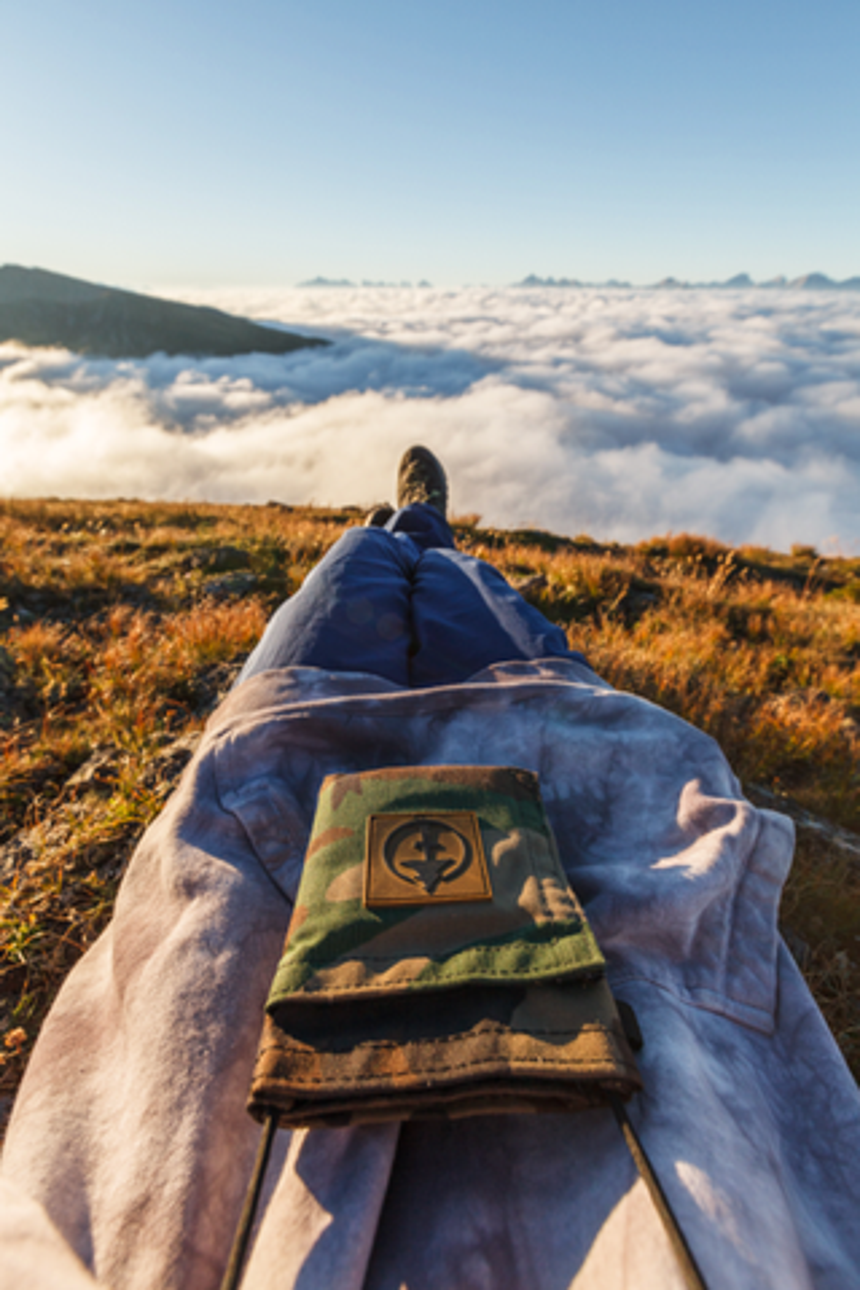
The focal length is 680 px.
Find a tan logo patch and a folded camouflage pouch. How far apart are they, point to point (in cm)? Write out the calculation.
Tan logo patch: pixel (425, 858), depth ≈ 32.0 cm
Folded camouflage pouch: pixel (436, 960), depth ≈ 28.6 cm
Offset in the image plane ≈ 3.2 cm
Depth offset = 32.0 - 28.6 = 3.4 cm
Total distance = sqrt(offset in the image plane^2 + depth offset^2) = sqrt(3.2^2 + 3.4^2) = 4.7 cm
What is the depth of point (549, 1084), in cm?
26.6
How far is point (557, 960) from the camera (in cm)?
28.6
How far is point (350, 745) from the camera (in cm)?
43.7
